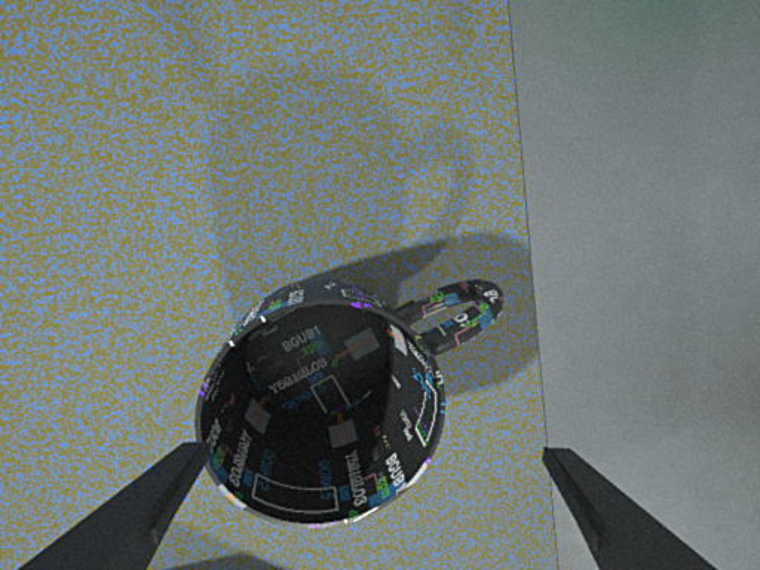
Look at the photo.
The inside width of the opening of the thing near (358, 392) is 7.9 centimeters.
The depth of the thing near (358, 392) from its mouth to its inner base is 6.5 centimeters.
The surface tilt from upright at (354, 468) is 2 deg.
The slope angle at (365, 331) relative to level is 0 deg.
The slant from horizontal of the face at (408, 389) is 86 deg.
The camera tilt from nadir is 15 deg.
